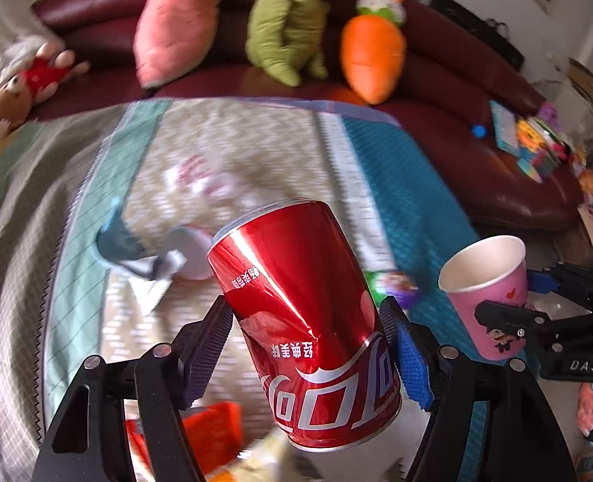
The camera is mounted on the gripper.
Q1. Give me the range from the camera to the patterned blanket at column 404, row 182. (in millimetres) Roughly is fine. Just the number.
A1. 401

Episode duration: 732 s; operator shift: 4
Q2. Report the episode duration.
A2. 732 s

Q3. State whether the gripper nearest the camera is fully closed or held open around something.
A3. Held open around something

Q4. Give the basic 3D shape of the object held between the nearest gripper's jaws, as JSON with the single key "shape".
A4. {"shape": "cylinder"}

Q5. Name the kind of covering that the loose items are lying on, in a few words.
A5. A striped, patterned cloth

